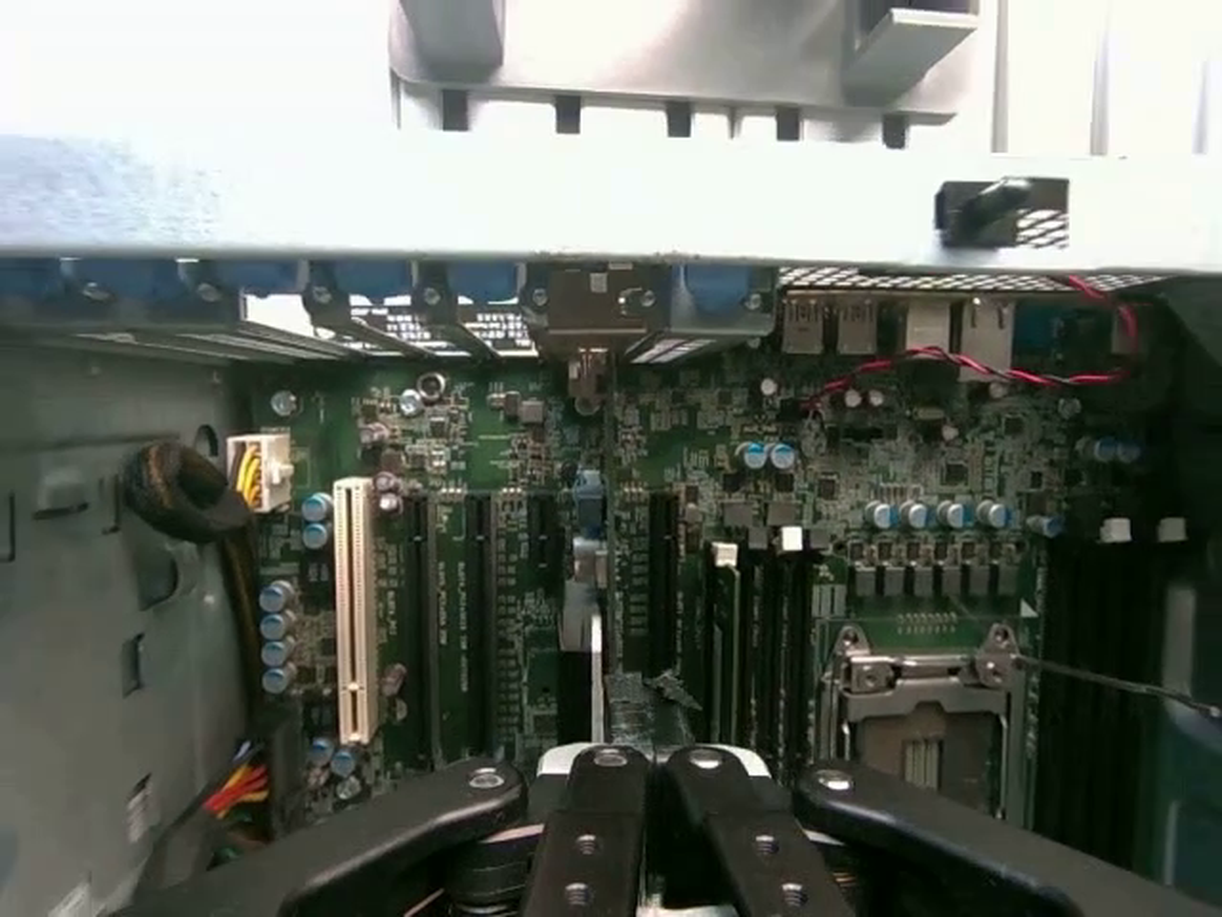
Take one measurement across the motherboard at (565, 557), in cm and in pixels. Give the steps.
True size ≈ 27.1 cm
Endpoints: (261, 556), (1042, 560)
Size in pixels = √((1042 − 261)² + (560 − 556)²) = 781 px
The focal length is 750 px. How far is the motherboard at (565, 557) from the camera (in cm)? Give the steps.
Distance = focal length × true size / size in pixels = 750 × 27.1 / 781 = 26.0 cm
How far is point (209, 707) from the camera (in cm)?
23.1
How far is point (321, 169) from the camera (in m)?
0.098
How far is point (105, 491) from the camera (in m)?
0.180
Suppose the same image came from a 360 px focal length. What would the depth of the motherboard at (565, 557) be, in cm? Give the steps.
Distance = focal length × true size / size in pixels = 360 × 27.1 / 781 = 12.5 cm
